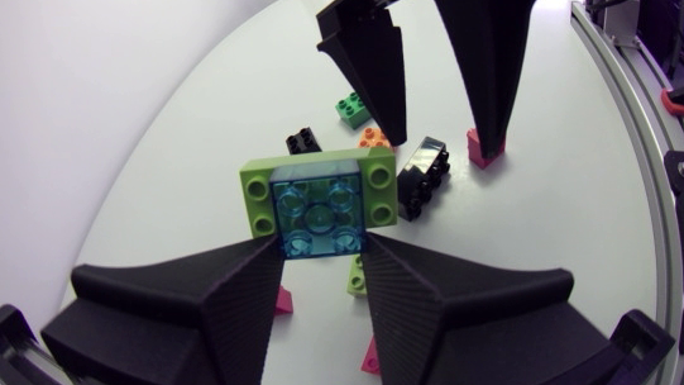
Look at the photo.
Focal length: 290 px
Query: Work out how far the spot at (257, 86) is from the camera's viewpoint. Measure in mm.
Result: 450 mm.
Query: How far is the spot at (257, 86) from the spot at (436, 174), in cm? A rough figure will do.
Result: My estimate is 36 cm.
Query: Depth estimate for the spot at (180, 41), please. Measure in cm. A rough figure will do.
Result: I'd estimate 63 cm.
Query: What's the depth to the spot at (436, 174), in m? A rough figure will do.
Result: Looks like 0.22 m.
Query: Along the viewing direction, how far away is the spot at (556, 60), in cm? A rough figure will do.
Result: About 25 cm.
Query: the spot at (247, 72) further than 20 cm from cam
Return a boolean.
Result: true
